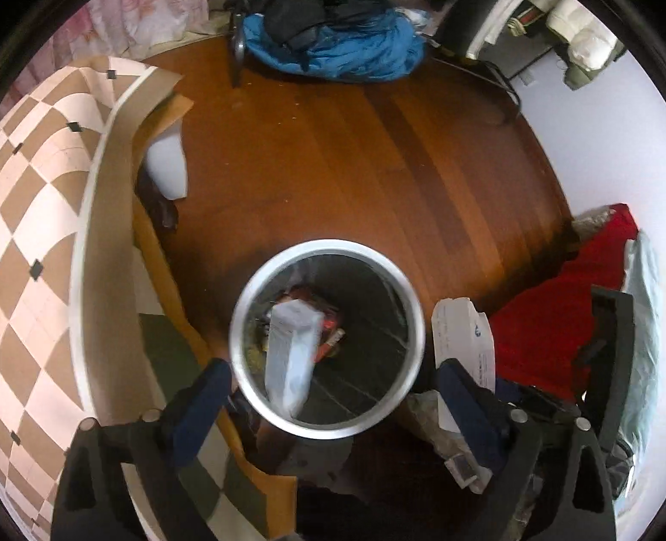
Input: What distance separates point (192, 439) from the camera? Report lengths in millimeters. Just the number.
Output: 69
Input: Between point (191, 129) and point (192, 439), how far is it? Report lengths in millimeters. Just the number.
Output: 717
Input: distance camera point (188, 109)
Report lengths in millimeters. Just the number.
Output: 299
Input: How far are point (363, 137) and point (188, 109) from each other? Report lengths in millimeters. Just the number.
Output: 516
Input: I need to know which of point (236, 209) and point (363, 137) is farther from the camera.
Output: point (363, 137)
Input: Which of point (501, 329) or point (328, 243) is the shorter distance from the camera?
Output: point (328, 243)
